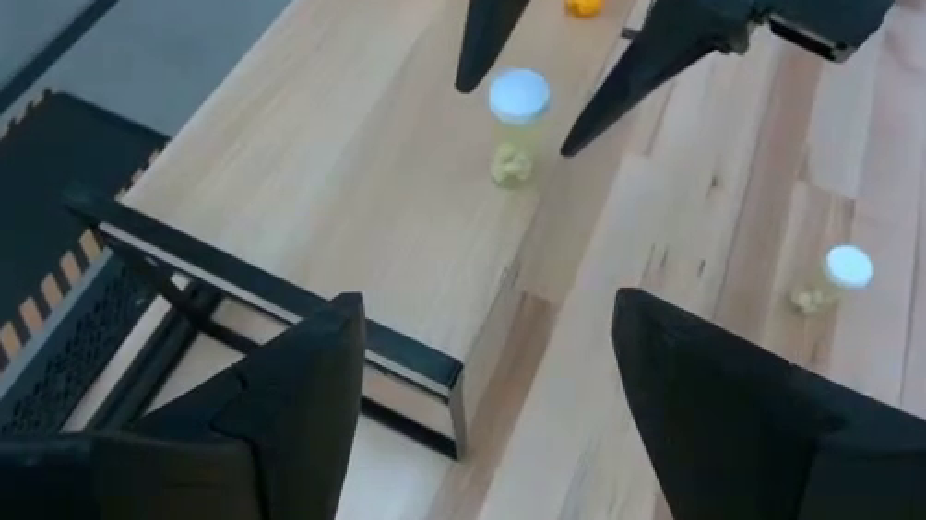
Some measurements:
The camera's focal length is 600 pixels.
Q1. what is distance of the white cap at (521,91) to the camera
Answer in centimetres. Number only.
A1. 25.5

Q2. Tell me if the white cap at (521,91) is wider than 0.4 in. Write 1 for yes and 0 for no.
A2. 1

